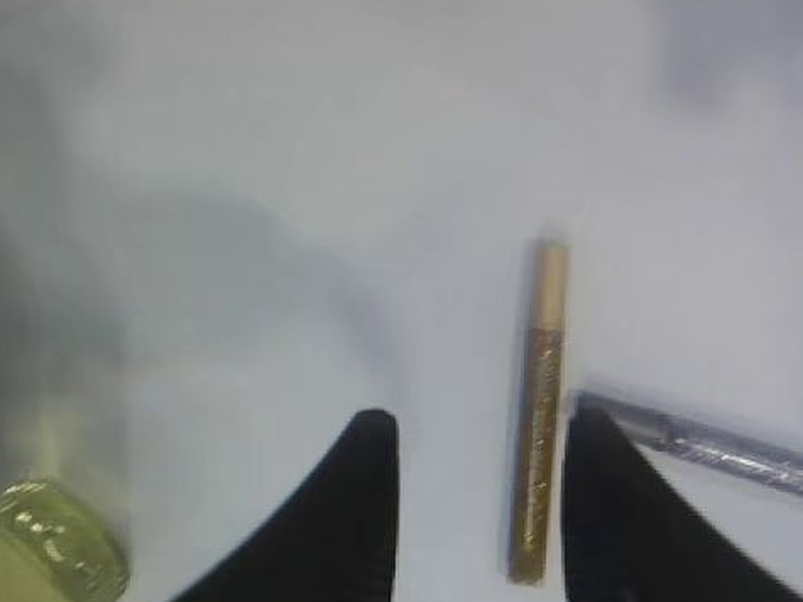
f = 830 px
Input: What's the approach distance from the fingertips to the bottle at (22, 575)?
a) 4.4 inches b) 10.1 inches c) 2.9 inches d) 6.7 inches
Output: a
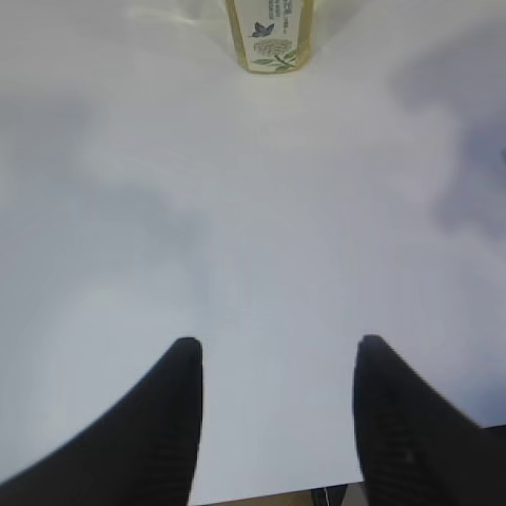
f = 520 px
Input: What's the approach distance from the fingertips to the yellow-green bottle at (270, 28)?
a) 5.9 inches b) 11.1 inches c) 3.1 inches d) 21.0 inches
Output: b
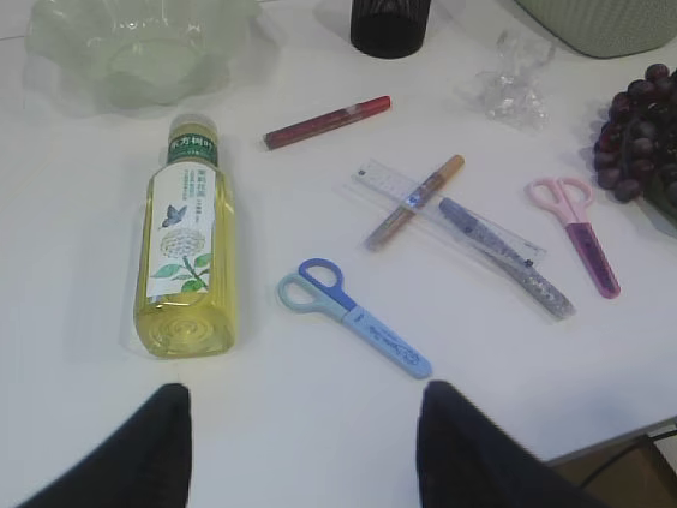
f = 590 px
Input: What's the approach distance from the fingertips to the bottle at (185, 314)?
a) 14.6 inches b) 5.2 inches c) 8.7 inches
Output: c
